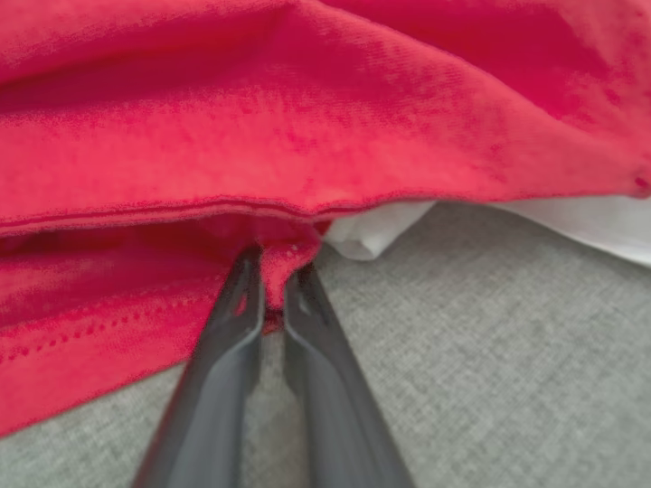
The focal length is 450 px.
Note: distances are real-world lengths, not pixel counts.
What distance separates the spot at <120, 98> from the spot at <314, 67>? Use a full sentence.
The distance from the spot at <120, 98> to the spot at <314, 67> is 0.040 m.

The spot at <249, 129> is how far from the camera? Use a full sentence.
The spot at <249, 129> lies at roughly 0.086 m from the camera.

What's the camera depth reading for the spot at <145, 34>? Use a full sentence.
By my estimate, the spot at <145, 34> is 0.073 m from the camera.

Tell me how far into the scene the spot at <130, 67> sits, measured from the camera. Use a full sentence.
Relative to the camera, the spot at <130, 67> sits at a depth of 0.076 m.

